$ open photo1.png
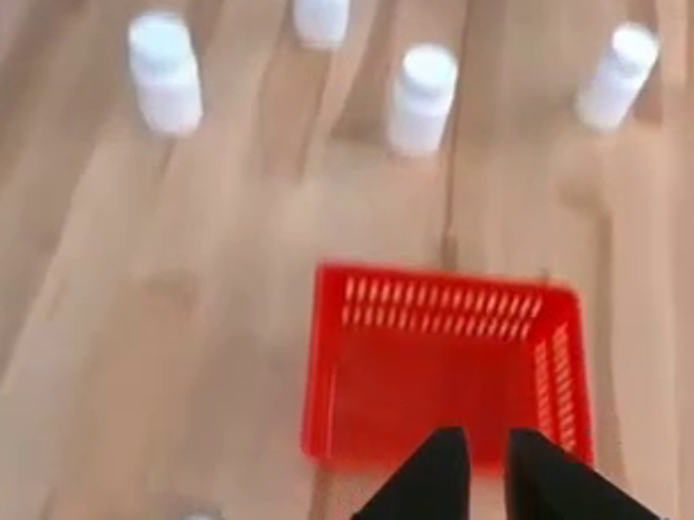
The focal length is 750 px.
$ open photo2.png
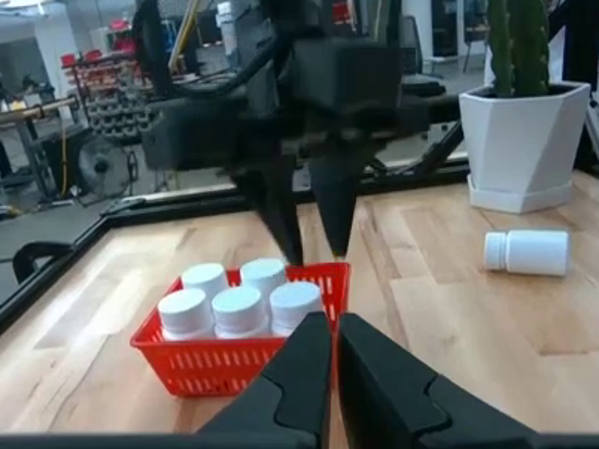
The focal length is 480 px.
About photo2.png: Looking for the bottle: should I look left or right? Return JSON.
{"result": "right"}
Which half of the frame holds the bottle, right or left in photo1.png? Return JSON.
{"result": "left"}
